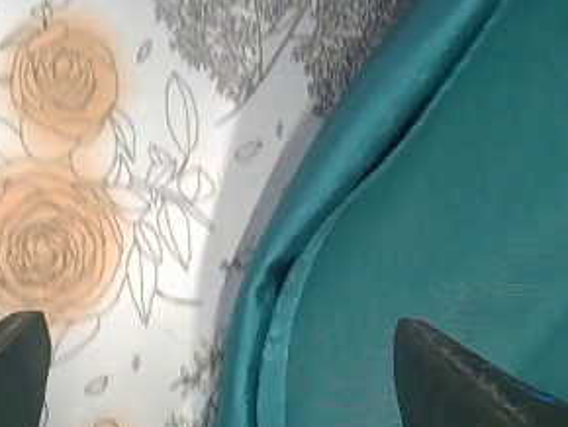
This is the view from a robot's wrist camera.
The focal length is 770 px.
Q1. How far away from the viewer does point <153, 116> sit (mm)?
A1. 195mm

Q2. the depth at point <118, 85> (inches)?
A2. 7.5in

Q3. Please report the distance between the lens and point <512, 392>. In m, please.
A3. 0.104m

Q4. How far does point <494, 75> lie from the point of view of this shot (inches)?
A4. 9.5in

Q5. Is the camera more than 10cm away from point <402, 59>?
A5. Yes

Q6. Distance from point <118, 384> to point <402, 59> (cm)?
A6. 10.3cm

